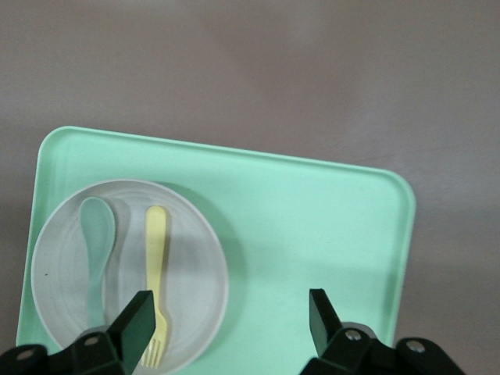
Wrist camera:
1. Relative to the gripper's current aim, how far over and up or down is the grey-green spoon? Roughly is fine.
Left by 0.14 m; up by 0.02 m.
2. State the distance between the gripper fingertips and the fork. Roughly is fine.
Around 0.16 m.
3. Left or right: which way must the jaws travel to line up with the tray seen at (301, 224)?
Right.
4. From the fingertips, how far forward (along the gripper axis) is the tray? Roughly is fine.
Around 0.14 m.
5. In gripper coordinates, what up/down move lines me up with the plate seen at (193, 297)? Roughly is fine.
Down by 0.07 m.
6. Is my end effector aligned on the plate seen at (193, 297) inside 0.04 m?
No.
